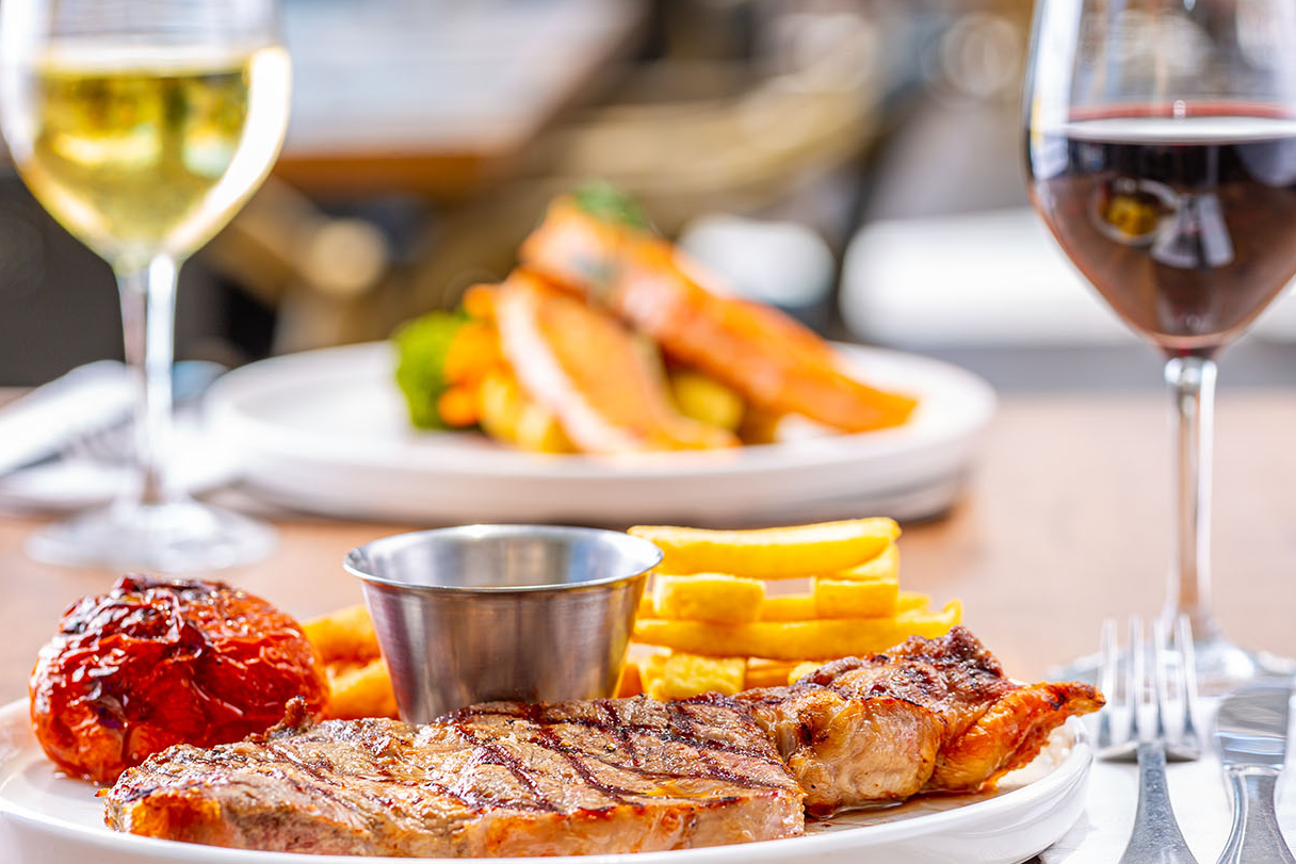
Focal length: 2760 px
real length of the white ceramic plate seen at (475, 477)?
258 mm
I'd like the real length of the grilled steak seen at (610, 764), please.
203 mm
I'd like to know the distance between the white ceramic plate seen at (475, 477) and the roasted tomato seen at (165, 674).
298 mm
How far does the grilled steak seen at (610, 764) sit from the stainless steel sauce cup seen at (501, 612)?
61 mm
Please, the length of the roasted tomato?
63 mm
